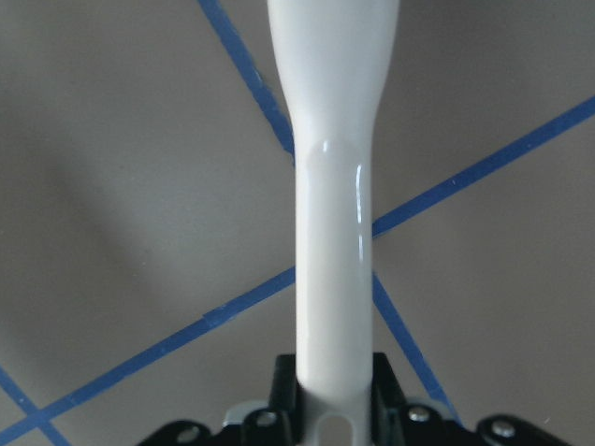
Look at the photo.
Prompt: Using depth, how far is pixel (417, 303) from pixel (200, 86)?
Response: Just about 18.3 cm.

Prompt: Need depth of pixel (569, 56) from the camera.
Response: Its depth is about 23.5 cm.

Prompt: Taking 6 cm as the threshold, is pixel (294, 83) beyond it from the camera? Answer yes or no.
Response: yes

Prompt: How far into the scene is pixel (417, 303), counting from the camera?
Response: The camera is 27.3 cm from pixel (417, 303).

